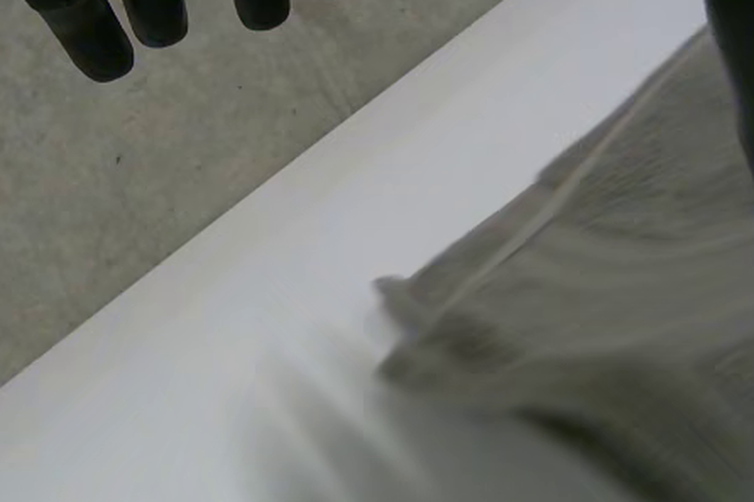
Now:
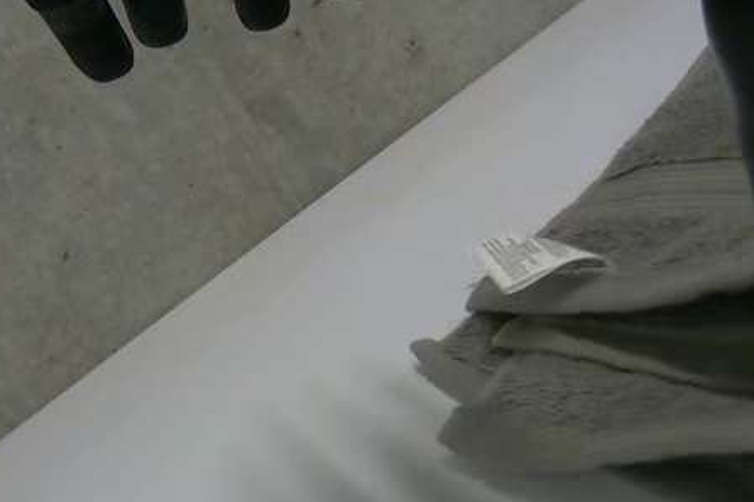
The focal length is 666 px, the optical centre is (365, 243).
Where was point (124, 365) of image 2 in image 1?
[180, 266]
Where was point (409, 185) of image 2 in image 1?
[466, 82]
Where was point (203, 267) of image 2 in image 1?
[254, 172]
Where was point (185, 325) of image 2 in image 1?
[239, 226]
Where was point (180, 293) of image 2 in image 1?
[231, 197]
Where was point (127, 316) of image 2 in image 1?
[180, 220]
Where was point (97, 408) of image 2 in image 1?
[158, 303]
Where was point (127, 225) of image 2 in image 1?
[178, 128]
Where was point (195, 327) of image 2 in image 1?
[250, 226]
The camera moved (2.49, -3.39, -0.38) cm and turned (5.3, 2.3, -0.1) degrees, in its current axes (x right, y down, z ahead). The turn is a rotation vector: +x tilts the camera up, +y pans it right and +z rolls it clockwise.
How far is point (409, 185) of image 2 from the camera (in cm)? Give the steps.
Match in image 1: (466, 82)
Lens distortion: small
Corrected for the turn = (466, 82) rotated by (-5.3, -2.3, 0.1) degrees = (437, 147)
Shift in y = 147 - 185 = -38 px
Pixels from centre = 147 - 243 = -96 px
Depth = (focal length * move down - pixels from centre * move ahead) / shift = (666 * (-3.39) - (-96) * (-0.38)) / (-38) = (-2257.74 - 36.48) / (-38) = -2294.22 / (-38) = 60.4 cm
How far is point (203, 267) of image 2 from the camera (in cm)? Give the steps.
Match in image 1: (254, 172)
Lens distortion: small
Corrected for the turn = (254, 172) rotated by (-5.3, -2.3, 0.1) degrees = (227, 233)
Shift in y = 233 - 267 = -34 px
Pixels from centre = 233 - 243 = -10 px
Depth = (focal length * move down - pixels from centre * move ahead) / shift = (666 * (-3.39) - (-10) * (-0.38)) / (-34) = (-2257.74 - 3.8) / (-34) = -2261.54 / (-34) = 66.5 cm
